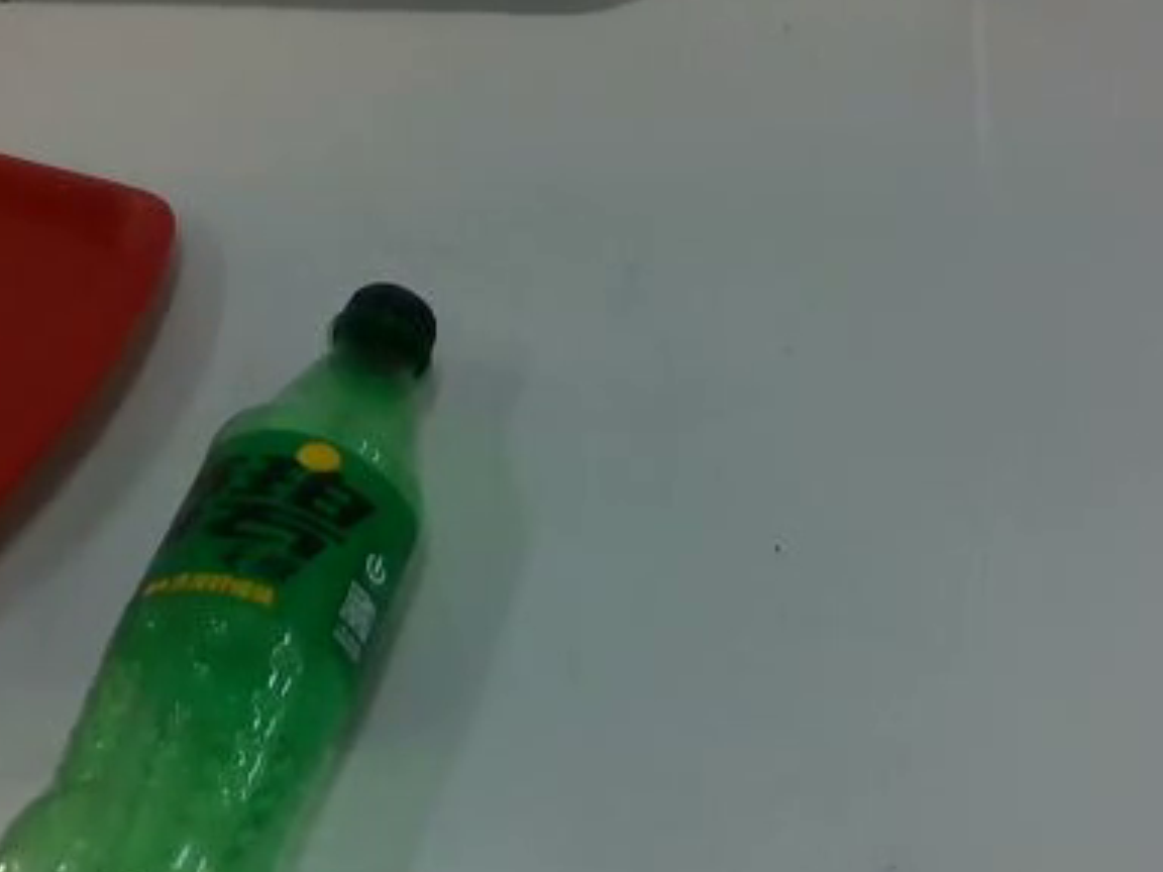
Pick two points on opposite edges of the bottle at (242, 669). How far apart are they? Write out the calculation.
Physical size ≈ 6.1 cm
Opposite edges: (128, 608), (347, 726)
Size in pixels = √((347 - 128)² + (726 - 608)²) = 249 px
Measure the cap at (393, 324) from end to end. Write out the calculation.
Physical size ≈ 2.7 cm
Opposite edges: (347, 305), (434, 341)
Size in pixels = √((434 - 347)² + (341 - 305)²) = 94 px
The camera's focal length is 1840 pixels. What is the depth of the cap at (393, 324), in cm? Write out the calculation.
Distance = focal length · physical size / size in pixels = 1840 · 2.7 / 94 = 52.9 cm
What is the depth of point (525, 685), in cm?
50.0
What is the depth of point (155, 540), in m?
0.541
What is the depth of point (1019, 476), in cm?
54.5
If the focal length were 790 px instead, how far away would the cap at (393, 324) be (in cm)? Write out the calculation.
Distance = focal length · physical size / size in pixels = 790 · 2.7 / 94 = 22.7 cm
